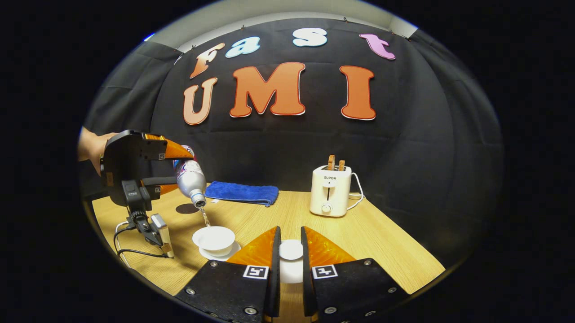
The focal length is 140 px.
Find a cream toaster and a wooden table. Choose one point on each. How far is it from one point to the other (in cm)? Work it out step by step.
Cream toaster: pixel (331, 190), depth ≈ 40.5 cm
Wooden table: pixel (381, 242), depth ≈ 24.6 cm
Difference in the image plane ≈ 16.5 cm
Depth difference = 40.5 − 24.6 = 15.9 cm
Distance = √(difference in the image plane² + depth difference²) = √(16.5² + 15.9²) = 22.9 cm
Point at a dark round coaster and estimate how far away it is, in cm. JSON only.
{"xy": [187, 208], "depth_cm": 41.0}
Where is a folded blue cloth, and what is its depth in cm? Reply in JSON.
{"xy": [243, 192], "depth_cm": 60.9}
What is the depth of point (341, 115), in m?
0.537
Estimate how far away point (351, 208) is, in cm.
47.4
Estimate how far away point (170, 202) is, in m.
0.418
